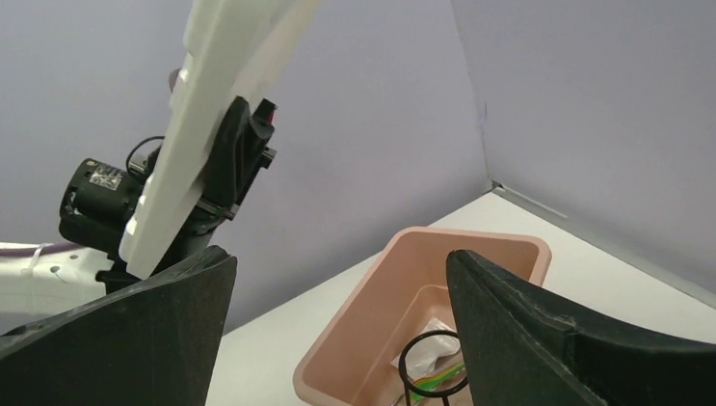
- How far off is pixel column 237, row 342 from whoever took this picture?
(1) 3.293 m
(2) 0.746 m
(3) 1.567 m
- 2
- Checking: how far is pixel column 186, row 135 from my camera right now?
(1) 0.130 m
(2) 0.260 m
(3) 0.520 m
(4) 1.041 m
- 2
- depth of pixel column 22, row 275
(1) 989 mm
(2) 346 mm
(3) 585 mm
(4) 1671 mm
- 2
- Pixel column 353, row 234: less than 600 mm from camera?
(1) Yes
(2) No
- 2
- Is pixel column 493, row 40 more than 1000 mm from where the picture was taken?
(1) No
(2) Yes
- 1
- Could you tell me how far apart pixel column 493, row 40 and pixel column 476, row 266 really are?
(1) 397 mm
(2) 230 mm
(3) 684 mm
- 3
